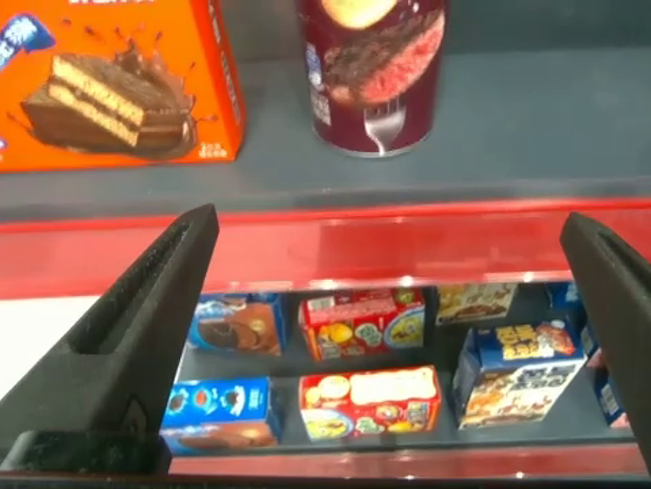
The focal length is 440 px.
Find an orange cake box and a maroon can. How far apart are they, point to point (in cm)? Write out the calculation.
Orange cake box: pixel (69, 82), depth ~ 19.6 cm
Maroon can: pixel (372, 68), depth ~ 19.3 cm
Offset in the image plane ~ 13.5 cm
Depth offset = 19.6 - 19.3 = 0.3 cm
Distance = sqrt(offset in the image plane**2 + depth offset**2) = sqrt(13.5**2 + 0.3**2) = 13.5 cm
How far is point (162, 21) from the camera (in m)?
0.179
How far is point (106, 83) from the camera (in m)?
0.197
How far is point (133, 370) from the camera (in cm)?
7.9
